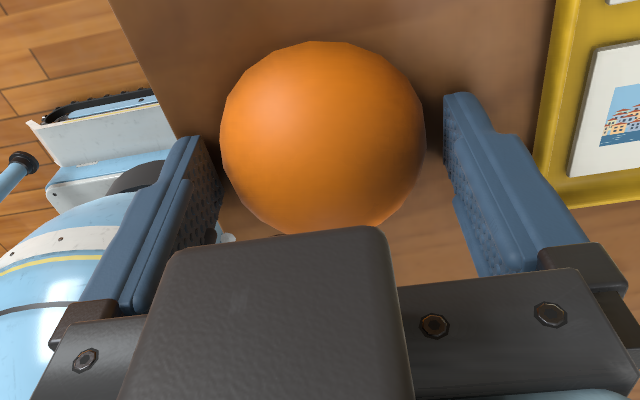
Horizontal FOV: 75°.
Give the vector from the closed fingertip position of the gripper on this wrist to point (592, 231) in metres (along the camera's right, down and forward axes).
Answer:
(0.120, 0.034, 0.030)

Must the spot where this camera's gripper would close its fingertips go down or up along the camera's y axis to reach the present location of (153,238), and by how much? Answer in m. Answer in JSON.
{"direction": "down", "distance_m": 0.030}

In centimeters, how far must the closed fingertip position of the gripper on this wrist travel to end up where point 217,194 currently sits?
4.5

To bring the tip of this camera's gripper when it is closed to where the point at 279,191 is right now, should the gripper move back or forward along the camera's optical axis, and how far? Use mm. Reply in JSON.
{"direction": "back", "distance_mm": 28}

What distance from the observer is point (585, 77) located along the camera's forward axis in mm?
137

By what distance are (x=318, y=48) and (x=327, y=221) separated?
0.05 meters

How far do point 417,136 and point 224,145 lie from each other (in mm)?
64

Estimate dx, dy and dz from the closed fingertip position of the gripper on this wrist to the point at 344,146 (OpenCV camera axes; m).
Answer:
(0.005, 0.004, -0.036)

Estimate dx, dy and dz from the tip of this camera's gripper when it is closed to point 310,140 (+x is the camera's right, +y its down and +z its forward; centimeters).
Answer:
(-0.4, 0.3, -3.6)

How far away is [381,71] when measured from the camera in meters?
0.13

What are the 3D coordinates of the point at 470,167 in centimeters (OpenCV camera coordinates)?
(4.0, -0.9, 11.2)

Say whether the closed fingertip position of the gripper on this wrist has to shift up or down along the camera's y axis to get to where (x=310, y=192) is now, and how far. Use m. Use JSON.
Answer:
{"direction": "down", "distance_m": 0.018}

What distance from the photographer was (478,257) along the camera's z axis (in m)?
0.12

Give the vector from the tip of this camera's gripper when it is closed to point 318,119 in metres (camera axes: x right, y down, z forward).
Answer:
(-0.002, -0.003, -0.037)

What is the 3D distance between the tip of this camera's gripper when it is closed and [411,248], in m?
0.07

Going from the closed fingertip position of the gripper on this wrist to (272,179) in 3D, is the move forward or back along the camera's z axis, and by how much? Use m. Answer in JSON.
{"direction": "back", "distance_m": 0.029}

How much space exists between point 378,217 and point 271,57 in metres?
0.06

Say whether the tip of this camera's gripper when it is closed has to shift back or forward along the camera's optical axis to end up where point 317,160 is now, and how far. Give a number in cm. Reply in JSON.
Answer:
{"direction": "back", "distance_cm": 3.5}

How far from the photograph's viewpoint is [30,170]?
831 millimetres

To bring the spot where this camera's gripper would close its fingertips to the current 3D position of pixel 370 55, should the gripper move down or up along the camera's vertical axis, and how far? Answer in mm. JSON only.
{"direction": "up", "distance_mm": 26}
